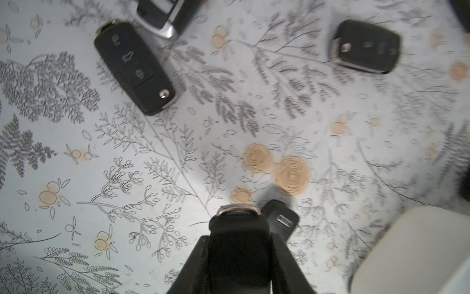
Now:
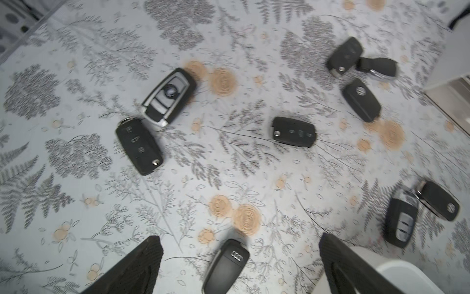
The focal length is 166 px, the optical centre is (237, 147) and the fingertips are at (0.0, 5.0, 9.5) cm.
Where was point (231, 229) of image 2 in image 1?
[271, 188]
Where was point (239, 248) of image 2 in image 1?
[287, 212]
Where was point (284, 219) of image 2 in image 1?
[340, 174]
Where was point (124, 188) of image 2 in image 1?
[124, 136]
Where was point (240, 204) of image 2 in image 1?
[284, 155]
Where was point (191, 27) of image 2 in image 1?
out of view
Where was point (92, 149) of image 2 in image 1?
[66, 78]
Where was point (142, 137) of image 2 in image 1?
[138, 54]
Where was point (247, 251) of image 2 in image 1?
[296, 214]
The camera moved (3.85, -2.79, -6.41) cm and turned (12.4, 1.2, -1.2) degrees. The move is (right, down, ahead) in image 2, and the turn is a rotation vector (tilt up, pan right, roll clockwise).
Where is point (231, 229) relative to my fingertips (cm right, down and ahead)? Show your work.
Match in image 1: (271, 188)
Lens distortion: small
Without the rotation = (271, 188) rotated by (-12.4, -1.2, 1.2) degrees = (269, 229)
Parallax in x = 269 - 231 = 38 px
Pixels from centre = 269 - 237 = 32 px
Depth = (focal length * move right - pixels from centre * move ahead) / parallax = (166 * 3.85 - 32 * (-6.41)) / 38 = (639.1 - (-205.12)) / 38 = 844.22 / 38 = 22.2 cm
Right of the camera ≈ -0.9 cm
Down from the camera ≈ 10.3 cm
Offset = (right, down, depth) - fingertips = (-0.9, 10.3, 22.2) - (0.0, 5.0, 9.5) = (-0.9, 5.3, 12.7) cm
Between the fingers? no
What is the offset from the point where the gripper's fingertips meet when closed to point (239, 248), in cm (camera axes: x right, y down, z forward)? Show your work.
Match in image 1: (287, 212)
Lens distortion: small
Without the rotation = (287, 212) rotated by (-12.4, -1.2, 1.2) degrees = (287, 259)
Parallax in x = 287 - 239 = 48 px
Pixels from centre = 287 - 237 = 50 px
Depth = (focal length * move right - pixels from centre * move ahead) / parallax = (166 * 3.85 - 50 * (-6.41)) / 48 = (639.1 - (-320.5)) / 48 = 959.6 / 48 = 20.0 cm
Right of the camera ≈ 0.2 cm
Down from the camera ≈ 11.4 cm
Offset = (right, down, depth) - fingertips = (0.2, 11.4, 20.0) - (0.0, 5.0, 9.5) = (0.2, 6.4, 10.5) cm
Between the fingers? no
